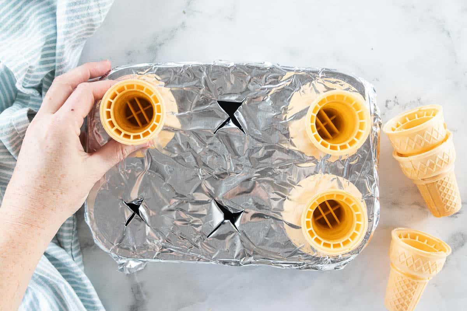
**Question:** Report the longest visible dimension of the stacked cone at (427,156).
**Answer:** 9.7 centimetres

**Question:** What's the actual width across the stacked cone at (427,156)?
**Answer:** 4.9 centimetres

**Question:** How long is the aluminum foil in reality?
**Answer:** 26.3 centimetres

